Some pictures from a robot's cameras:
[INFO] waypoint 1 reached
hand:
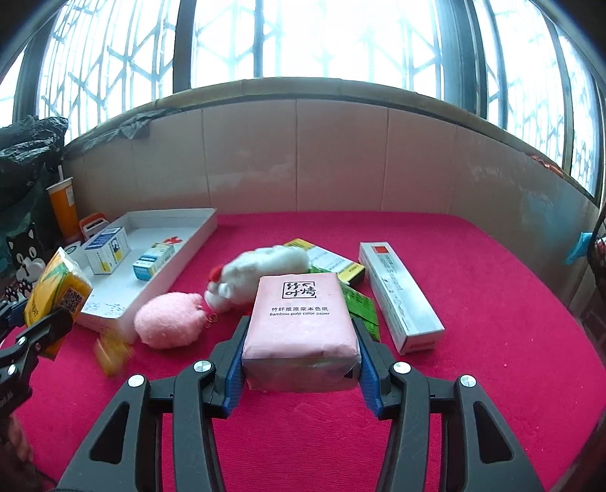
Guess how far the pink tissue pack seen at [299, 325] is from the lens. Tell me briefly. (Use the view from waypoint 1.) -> Depth: 9.8cm.
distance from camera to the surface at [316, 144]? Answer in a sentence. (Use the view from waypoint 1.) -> It's about 43.8cm away.
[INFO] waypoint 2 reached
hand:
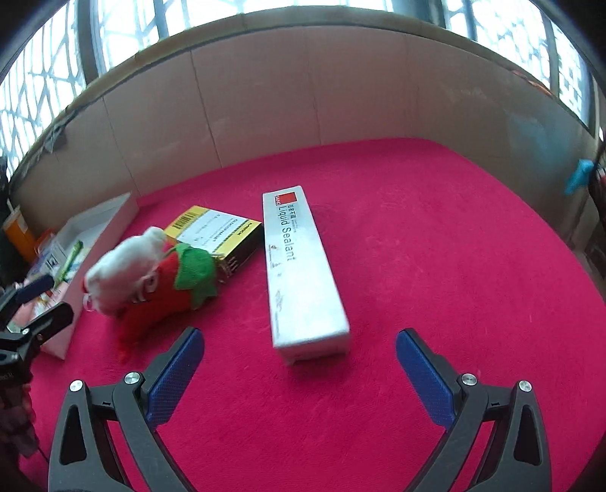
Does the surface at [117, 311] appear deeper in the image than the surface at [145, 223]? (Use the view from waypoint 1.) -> no
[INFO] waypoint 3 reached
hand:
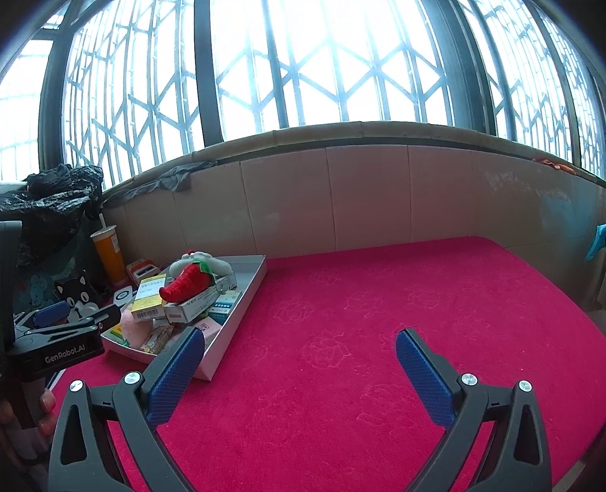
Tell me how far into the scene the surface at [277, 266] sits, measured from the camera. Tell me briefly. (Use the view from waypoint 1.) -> 20.3cm or so.
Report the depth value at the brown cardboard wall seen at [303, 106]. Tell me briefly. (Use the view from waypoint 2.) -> Depth: 35.1cm.
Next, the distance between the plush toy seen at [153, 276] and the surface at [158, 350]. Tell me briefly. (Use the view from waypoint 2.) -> Just about 6.4cm.
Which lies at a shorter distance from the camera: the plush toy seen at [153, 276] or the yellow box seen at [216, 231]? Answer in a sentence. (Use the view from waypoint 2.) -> It's the plush toy.
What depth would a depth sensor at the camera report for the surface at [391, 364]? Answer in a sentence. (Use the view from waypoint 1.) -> I'd estimate 7.9cm.
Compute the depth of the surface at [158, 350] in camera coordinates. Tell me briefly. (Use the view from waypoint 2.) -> Looks like 16.1cm.
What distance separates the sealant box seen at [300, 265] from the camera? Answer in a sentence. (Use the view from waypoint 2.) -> That's 16.6cm.
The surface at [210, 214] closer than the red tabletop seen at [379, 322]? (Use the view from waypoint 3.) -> no
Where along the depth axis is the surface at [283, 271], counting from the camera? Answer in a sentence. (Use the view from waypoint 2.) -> It's roughly 16.4cm from the lens.
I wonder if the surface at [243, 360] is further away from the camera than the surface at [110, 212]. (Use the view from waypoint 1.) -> no
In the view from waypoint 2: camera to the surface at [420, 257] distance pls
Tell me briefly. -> 19.1cm from the camera.
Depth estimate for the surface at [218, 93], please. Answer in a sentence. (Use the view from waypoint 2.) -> I'd estimate 30.8cm.
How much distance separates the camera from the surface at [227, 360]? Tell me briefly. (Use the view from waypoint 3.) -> 29.5cm.
